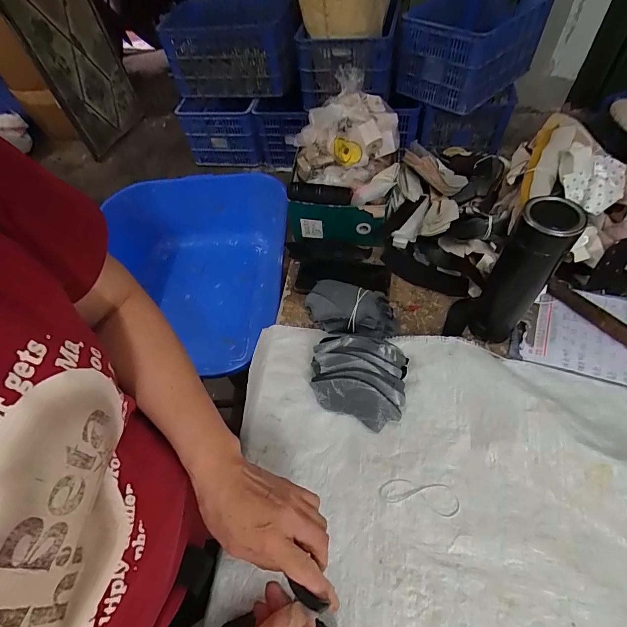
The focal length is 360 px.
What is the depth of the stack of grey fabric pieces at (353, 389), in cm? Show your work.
Edge pixels: (375, 338), (375, 432)
Real size ≈ 13.2 cm
Apparent size = 432 - 338 = 94 px
Distance = focal length · real size / apparent size = 360 · 13.2 / 94 = 50.6 cm
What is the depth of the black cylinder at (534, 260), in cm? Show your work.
Edge pixels: (566, 199), (475, 336)
Real size ≈ 21.3 cm
Apparent size = √((566 - 475)² + (336 - 199)²) = 164 px
Distance = focal length · real size / apparent size = 360 · 21.3 / 164 = 46.8 cm
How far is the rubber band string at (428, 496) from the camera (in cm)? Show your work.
Edge pixels: (379, 487), (459, 507)
Real size ≈ 10.0 cm
Apparent size = √((459 - 379)² + (507 - 487)²) = 82 px
Distance = focal length · real size / apparent size = 360 · 10.0 / 82 = 43.9 cm
